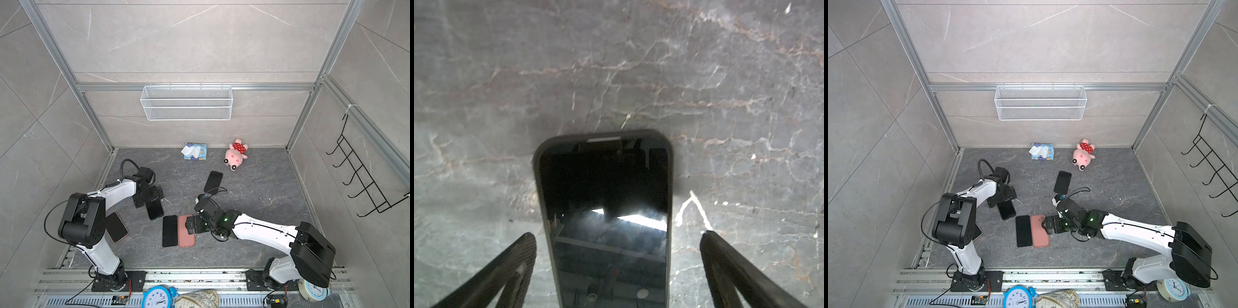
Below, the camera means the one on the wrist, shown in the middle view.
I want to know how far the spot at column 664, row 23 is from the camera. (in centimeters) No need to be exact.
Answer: Roughly 9 cm.
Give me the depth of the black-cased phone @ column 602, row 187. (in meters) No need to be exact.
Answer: I'd say 0.10 m.
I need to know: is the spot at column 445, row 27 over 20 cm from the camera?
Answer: no
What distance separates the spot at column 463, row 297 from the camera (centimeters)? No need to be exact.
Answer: The spot at column 463, row 297 sits about 6 cm away.
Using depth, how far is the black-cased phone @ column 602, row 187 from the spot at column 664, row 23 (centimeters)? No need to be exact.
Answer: About 9 cm apart.
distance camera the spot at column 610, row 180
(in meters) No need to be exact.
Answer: Around 0.10 m.
